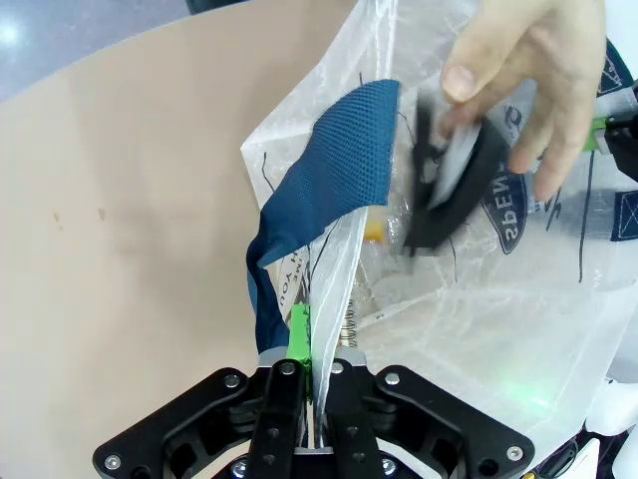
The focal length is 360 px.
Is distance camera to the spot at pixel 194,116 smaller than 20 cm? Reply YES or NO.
NO.

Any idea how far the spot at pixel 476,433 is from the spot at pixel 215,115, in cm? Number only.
39.2

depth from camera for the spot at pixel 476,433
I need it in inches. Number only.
3.1

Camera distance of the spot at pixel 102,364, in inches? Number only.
13.6

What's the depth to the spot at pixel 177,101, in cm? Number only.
37.0

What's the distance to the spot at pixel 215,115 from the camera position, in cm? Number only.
38.2

